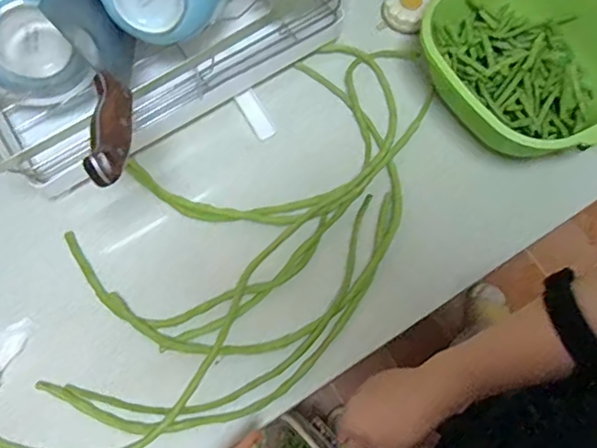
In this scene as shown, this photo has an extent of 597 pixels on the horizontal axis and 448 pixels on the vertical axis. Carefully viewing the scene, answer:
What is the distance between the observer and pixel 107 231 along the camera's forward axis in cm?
59.4

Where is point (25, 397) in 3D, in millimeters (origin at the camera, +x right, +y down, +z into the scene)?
(-265, 167, 533)

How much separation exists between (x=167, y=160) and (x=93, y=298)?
0.17 meters

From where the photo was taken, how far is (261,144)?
637mm

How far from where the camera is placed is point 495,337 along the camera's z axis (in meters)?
0.41

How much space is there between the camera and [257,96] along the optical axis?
0.64 metres

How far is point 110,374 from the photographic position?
54.5cm

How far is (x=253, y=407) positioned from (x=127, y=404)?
0.408ft

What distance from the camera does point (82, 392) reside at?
0.54m

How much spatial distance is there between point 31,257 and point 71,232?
48 mm

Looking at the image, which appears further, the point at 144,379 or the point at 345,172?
the point at 345,172

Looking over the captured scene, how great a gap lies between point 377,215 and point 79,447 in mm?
373

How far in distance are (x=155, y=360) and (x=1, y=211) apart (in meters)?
0.24

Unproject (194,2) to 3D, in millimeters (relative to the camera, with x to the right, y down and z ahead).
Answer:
(-99, -210, 513)

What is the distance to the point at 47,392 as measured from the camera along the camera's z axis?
53.6 cm

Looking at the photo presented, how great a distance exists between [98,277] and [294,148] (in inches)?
10.20

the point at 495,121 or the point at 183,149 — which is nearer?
the point at 495,121

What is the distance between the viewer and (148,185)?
608 millimetres

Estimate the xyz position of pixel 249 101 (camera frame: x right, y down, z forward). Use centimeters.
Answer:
(-5.8, -14.3, 63.4)

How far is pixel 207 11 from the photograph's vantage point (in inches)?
20.94

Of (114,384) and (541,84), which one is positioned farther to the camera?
(541,84)
